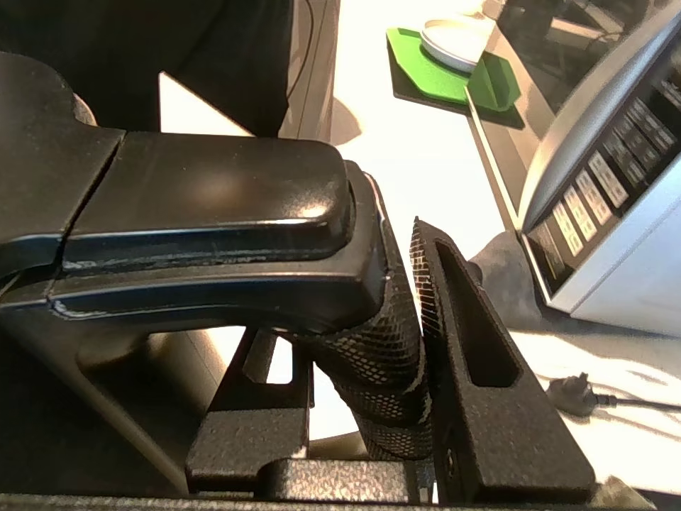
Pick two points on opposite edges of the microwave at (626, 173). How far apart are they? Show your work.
Physical span ≈ 27.5 cm
Endpoints: (626, 27), (626, 326)
Span in pixels = 326 − 27 = 299 px
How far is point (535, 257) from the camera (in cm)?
47.8
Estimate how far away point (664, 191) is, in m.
0.340
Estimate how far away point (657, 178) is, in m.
0.337
